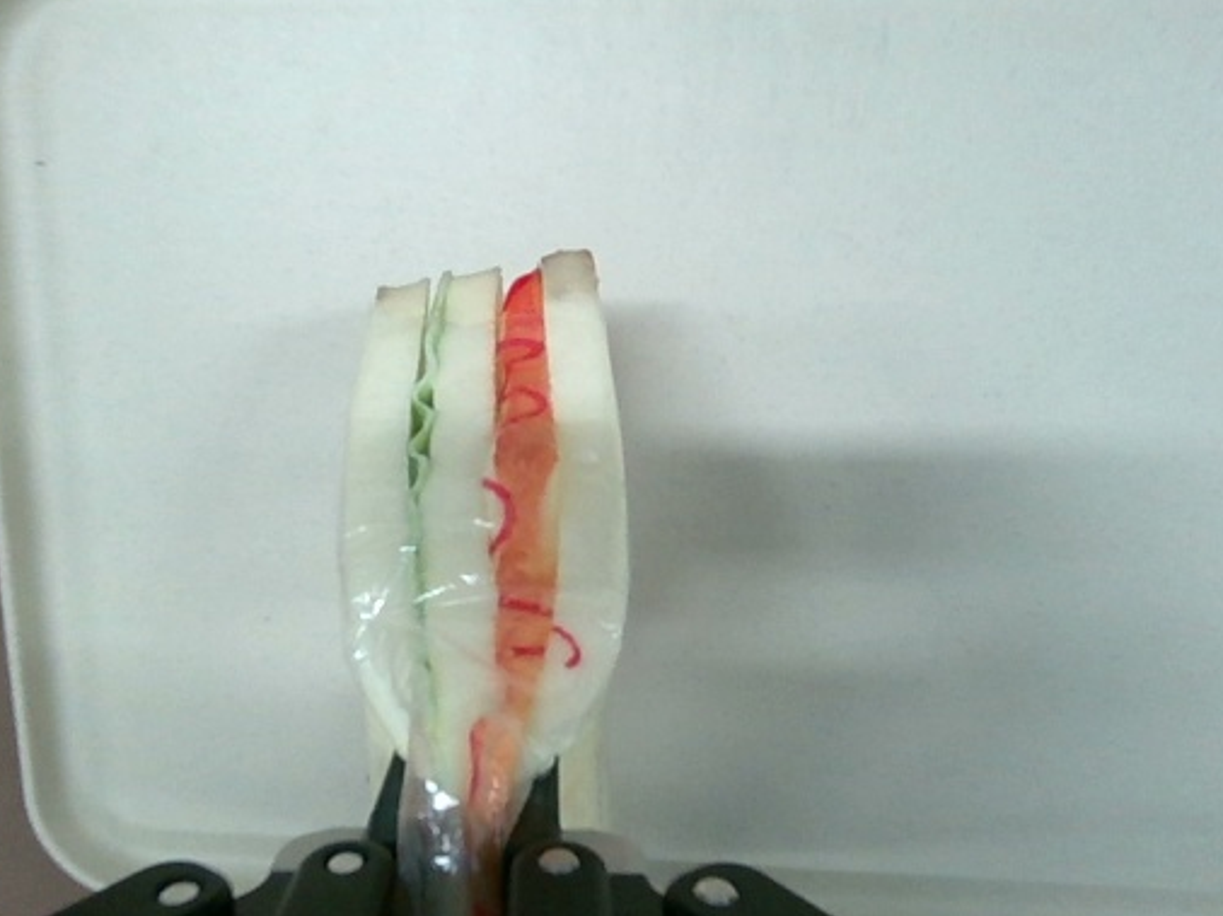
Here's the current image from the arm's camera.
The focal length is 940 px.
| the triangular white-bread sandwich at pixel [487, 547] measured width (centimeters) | 4.8 |
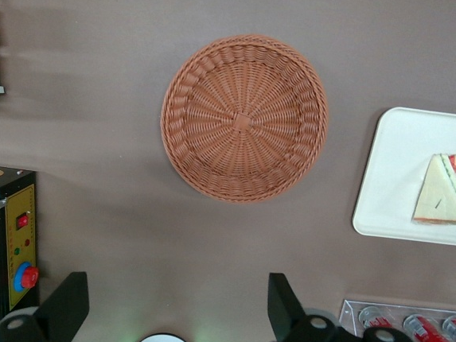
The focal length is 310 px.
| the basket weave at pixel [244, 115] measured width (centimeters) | 28.9 |
